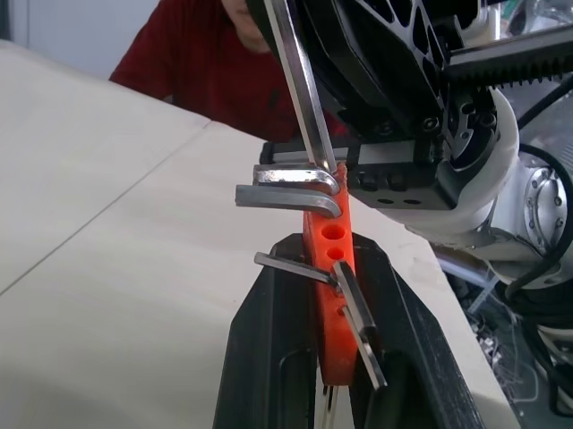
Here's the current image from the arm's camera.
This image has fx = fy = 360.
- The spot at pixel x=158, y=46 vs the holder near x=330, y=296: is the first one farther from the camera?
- Yes.
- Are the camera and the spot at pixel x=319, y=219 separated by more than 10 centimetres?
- No.
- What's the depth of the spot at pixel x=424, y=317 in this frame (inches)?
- 2.6 inches.
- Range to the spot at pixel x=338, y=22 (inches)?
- 2.7 inches.
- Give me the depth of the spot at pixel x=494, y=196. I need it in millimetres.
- 131 millimetres.
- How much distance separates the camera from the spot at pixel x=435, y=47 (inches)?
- 4.2 inches.
